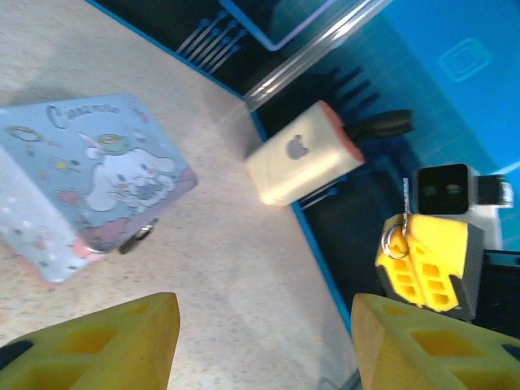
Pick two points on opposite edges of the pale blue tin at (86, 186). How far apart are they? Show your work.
Physical span: about 13.1 cm
Edges: (39, 103), (121, 246)
Span in pixels = sqrt((121 - 39)^2 + (246 - 103)^2) = 165 px
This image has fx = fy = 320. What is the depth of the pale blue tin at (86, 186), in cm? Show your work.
Depth = focal length * physical span / span in pixels = 320 * 13.1 / 165 = 25.4 cm
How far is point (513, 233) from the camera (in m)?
0.591
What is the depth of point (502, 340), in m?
0.064
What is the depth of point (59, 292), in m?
0.263
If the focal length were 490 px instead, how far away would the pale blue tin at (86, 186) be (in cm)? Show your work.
Depth = focal length * physical span / span in pixels = 490 * 13.1 / 165 = 38.9 cm
